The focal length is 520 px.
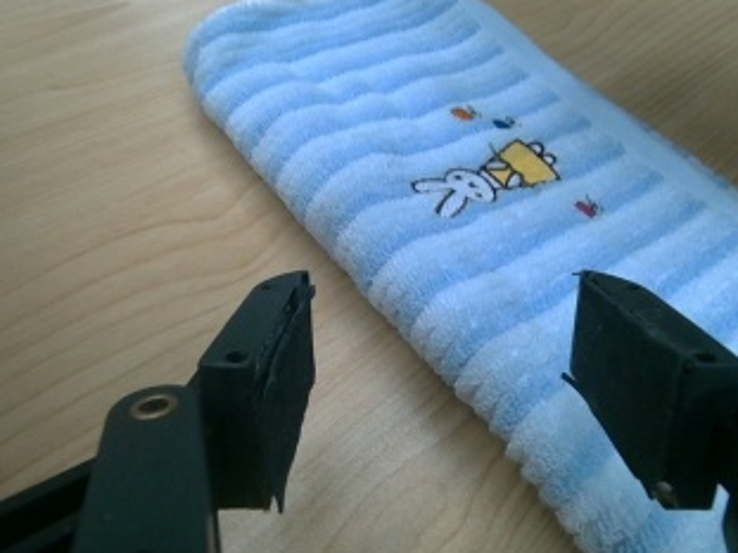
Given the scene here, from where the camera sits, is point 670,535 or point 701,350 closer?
point 701,350

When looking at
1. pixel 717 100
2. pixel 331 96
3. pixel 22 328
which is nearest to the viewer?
pixel 22 328

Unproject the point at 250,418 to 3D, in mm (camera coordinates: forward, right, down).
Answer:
(71, -16, 20)

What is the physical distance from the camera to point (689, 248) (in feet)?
0.552

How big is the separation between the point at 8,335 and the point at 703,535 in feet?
0.613

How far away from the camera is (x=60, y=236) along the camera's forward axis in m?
0.181

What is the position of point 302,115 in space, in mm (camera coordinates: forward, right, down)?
(185, -23, -58)

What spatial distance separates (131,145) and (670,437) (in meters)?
0.208

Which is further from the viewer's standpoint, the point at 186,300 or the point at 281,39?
the point at 281,39

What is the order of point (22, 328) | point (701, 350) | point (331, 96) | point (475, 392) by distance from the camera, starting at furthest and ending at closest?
point (331, 96) > point (22, 328) > point (475, 392) > point (701, 350)

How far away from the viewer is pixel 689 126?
0.223 metres

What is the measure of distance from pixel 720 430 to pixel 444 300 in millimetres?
81

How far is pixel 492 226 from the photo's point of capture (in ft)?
0.538

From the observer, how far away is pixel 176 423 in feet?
0.209

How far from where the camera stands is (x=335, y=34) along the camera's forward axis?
0.224m

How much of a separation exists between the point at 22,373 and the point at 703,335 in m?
0.170

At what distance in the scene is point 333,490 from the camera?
0.134 m

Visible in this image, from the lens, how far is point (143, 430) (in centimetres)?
6.3

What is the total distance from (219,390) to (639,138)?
191 millimetres

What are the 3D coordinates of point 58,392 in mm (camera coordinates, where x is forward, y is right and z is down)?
(149, -88, 33)

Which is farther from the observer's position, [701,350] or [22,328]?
[22,328]

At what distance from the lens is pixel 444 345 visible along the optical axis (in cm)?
13.9

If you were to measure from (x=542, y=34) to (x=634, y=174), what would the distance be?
4.62 inches
